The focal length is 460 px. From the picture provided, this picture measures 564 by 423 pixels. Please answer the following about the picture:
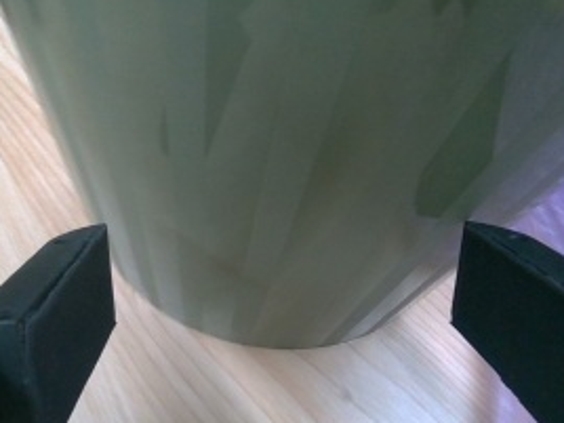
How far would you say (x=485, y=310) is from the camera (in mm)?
88

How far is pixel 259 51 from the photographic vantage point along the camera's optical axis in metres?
0.068

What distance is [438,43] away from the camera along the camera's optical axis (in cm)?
6.5

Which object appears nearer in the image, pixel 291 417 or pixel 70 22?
pixel 70 22

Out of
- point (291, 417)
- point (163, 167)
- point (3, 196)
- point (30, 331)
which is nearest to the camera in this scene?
point (30, 331)

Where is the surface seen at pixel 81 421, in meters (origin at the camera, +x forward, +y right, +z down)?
(0.136, -0.062, 0.065)

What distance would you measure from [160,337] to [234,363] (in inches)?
1.07

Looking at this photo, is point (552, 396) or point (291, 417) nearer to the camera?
point (552, 396)

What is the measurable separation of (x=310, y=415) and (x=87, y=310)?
9.9 centimetres

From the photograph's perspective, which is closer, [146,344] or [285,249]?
[285,249]

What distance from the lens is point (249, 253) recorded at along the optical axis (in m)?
0.114

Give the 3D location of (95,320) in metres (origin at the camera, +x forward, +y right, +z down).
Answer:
(0.083, -0.035, 0.021)

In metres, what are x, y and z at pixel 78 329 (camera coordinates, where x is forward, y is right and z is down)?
(0.075, -0.034, 0.020)

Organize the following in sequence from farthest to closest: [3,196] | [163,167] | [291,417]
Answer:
[3,196] > [291,417] > [163,167]

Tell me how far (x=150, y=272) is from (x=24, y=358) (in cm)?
8.5

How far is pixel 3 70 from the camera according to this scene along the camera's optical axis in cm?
22.6

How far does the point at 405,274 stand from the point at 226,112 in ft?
0.249

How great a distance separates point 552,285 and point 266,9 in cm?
5.9

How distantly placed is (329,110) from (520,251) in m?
0.042

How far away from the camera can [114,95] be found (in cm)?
8.5

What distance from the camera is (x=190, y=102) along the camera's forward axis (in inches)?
3.10

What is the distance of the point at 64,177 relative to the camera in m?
0.189

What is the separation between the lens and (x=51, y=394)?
65mm
